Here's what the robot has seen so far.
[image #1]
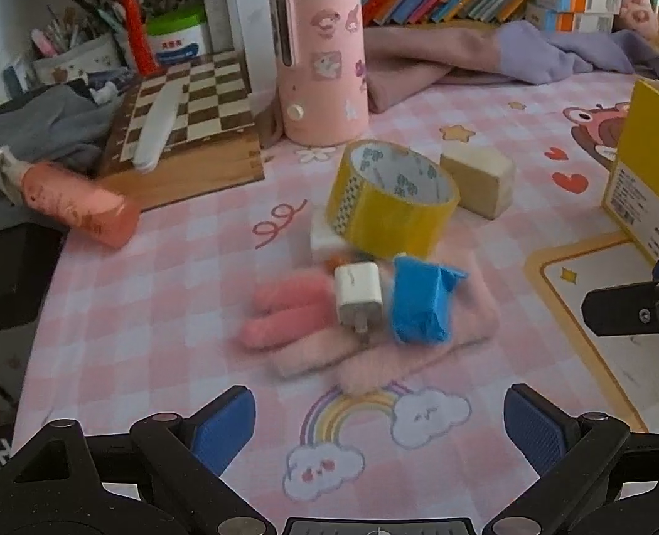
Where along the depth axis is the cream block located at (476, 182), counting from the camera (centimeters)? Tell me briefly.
33.3 cm.
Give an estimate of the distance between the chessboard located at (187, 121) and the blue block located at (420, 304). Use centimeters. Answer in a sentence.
The distance is about 29.5 cm.
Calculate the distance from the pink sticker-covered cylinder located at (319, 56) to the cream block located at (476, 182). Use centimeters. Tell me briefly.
Around 17.6 cm, point to point.
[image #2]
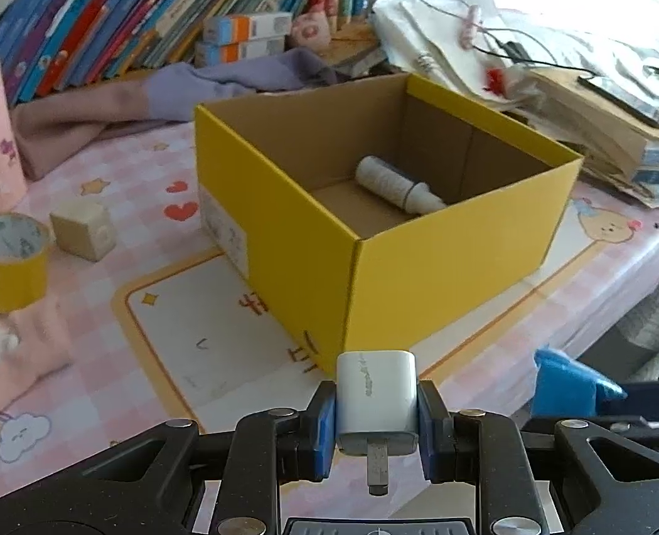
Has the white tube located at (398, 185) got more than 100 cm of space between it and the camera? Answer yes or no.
No
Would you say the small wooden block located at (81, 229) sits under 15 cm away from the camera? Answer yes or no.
No
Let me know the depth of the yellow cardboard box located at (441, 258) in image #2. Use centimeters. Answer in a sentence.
Its depth is about 27.7 cm.
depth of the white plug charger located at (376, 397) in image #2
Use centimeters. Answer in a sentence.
The camera is 12.8 cm from the white plug charger located at (376, 397) in image #2.
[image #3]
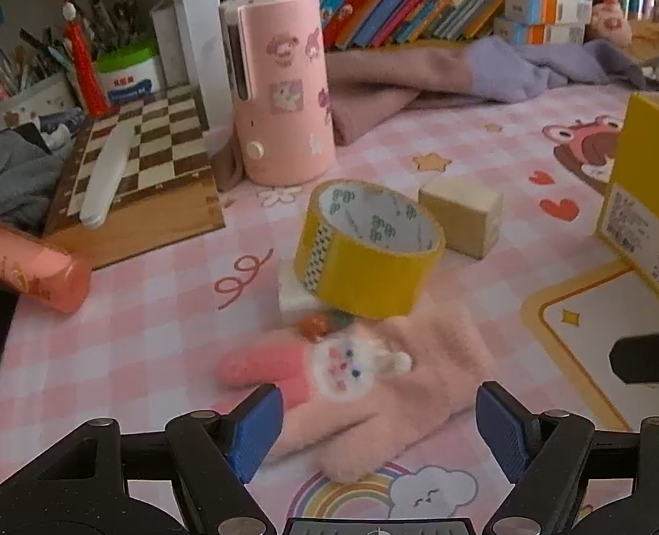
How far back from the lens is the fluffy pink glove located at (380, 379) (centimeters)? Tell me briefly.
24.0 cm from the camera.
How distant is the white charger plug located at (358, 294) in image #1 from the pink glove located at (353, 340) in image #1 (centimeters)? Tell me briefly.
Roughly 2.7 cm.
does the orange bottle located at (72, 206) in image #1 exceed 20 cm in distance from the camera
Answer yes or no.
Yes
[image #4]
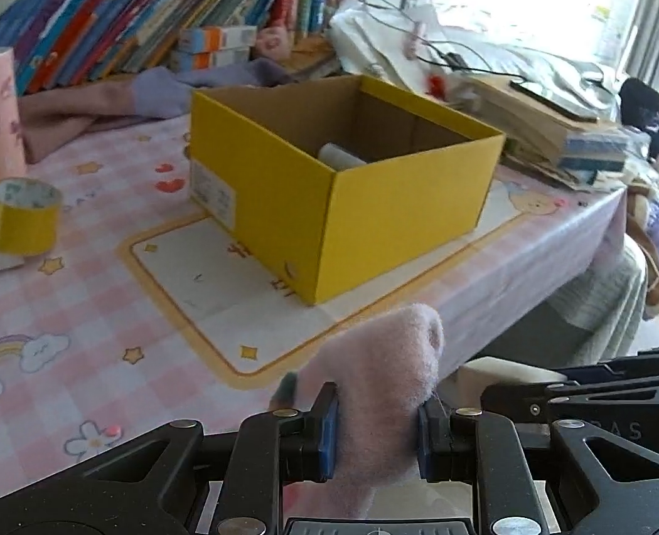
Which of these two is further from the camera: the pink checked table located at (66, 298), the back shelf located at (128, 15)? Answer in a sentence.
The back shelf is the more distant one.
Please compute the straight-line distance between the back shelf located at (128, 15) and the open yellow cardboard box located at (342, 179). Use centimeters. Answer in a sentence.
It's about 63.8 cm.
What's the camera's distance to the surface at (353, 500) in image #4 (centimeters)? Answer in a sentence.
Its depth is about 12.0 cm.
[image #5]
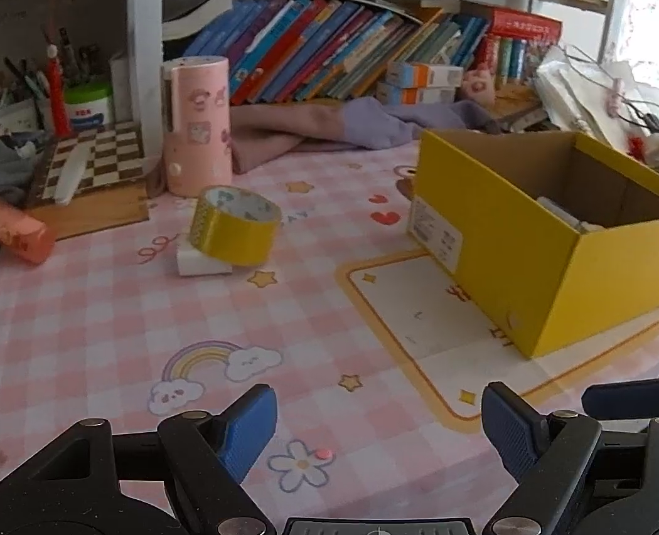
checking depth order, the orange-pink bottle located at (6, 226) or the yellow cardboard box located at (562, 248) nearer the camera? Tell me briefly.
Closer: the yellow cardboard box
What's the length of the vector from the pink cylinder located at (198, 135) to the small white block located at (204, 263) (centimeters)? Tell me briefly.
Roughly 18.5 cm.
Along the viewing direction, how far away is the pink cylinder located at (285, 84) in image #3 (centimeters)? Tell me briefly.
Depth: 34.9 cm.
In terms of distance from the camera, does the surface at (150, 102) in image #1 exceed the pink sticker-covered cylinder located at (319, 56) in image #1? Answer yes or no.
Yes
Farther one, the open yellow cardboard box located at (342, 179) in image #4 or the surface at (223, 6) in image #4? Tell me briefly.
The surface at (223, 6) in image #4, by depth.
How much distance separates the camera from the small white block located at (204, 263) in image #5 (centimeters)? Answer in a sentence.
The depth is 41.6 cm.
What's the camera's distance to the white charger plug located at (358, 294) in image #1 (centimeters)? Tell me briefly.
About 25.7 cm.
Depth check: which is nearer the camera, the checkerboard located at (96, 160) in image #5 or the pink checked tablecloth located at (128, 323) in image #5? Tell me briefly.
the pink checked tablecloth
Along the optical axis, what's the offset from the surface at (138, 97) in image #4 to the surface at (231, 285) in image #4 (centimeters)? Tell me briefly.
Roughly -24.3 cm.
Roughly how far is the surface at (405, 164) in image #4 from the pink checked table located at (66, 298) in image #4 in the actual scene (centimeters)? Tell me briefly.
Close to 29.4 cm.
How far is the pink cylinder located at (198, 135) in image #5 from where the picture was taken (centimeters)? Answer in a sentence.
That's 51.8 cm.
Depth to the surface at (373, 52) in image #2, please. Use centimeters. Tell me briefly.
72.7 cm or so.
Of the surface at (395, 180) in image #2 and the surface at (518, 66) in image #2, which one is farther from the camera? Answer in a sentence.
That would be the surface at (518, 66) in image #2.
